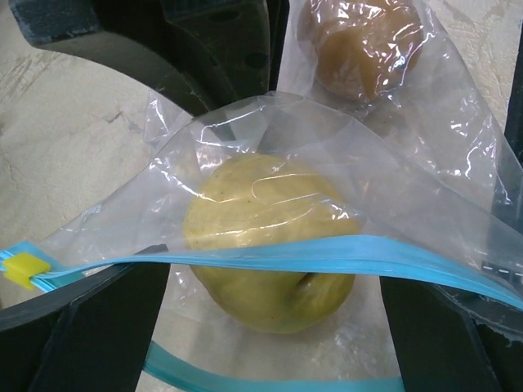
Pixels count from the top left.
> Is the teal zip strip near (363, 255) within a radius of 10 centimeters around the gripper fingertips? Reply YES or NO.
YES
